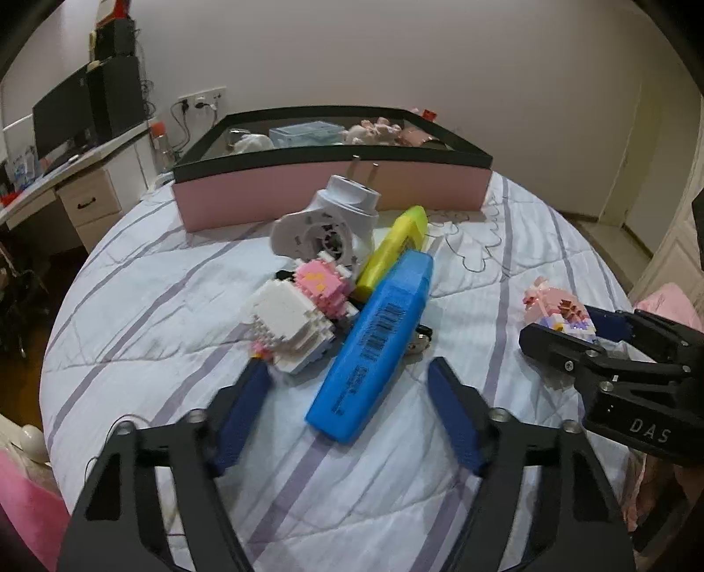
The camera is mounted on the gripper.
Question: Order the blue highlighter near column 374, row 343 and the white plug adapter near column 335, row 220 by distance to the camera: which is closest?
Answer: Pretty sure it's the blue highlighter.

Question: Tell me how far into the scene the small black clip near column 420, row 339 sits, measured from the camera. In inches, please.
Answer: That's 5.1 inches.

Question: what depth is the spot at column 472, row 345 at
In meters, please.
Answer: 0.132 meters.

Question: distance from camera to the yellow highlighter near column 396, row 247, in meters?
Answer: Roughly 0.159 meters from the viewpoint.

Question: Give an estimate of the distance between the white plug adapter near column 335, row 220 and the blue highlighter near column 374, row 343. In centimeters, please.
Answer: That's roughly 6.7 centimeters.

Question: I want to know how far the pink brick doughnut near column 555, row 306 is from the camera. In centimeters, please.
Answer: I'd say 12.0 centimeters.

